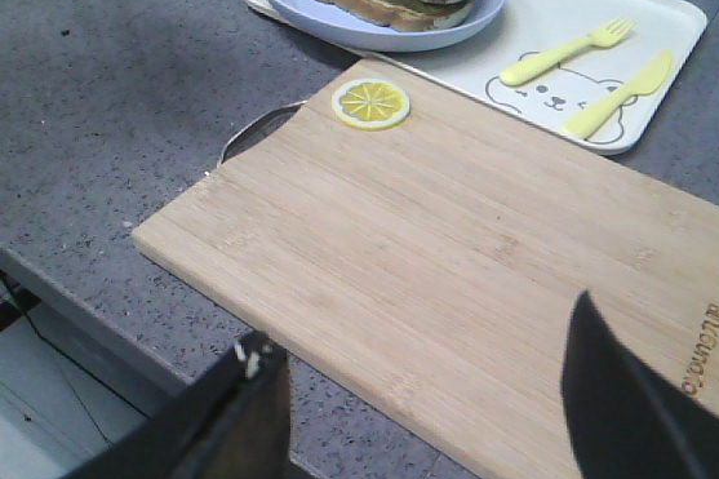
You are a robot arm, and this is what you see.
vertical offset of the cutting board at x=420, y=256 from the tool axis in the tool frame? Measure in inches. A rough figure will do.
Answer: Shift 4 in down.
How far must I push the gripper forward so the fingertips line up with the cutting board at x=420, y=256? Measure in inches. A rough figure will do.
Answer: Something like 10 in.
